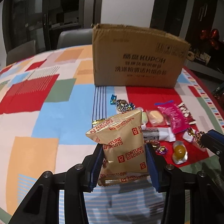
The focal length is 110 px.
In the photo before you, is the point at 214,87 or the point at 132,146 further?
the point at 214,87

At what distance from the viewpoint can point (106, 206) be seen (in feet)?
0.386

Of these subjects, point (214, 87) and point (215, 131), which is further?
point (214, 87)

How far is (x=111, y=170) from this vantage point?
0.096 meters

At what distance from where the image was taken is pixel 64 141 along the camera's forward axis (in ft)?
0.612

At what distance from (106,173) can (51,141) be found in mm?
138

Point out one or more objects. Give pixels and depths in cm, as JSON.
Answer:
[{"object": "gold packet", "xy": [124, 139], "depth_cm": 9.9}]

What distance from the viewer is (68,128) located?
20.5 centimetres

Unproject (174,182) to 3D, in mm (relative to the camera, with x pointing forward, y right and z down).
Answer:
(53, 39, 45)

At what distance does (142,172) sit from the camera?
101 mm

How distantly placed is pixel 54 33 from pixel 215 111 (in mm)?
3631

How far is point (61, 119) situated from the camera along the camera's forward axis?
219mm

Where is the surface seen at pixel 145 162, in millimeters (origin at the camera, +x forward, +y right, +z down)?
(99, 32, 50)

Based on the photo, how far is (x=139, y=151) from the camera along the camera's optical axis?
0.099 meters

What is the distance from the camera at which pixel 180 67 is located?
241 mm

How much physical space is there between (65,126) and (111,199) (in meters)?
0.155

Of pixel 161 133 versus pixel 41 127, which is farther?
pixel 41 127

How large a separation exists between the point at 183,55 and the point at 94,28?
0.214 m
